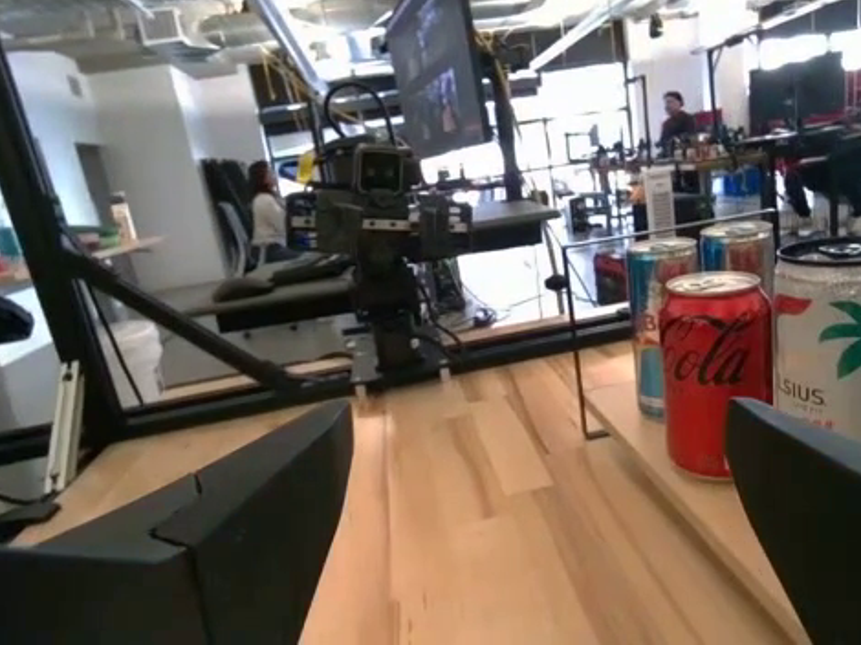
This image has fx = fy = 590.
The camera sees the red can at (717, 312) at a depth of 0.34 metres.
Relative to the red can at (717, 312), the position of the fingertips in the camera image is lower.
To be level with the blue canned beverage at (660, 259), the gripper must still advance 0.32 metres.
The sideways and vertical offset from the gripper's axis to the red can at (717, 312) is 0.12 metres right and 0.06 metres down.
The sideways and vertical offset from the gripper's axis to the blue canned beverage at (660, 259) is 0.11 metres right and 0.05 metres down.
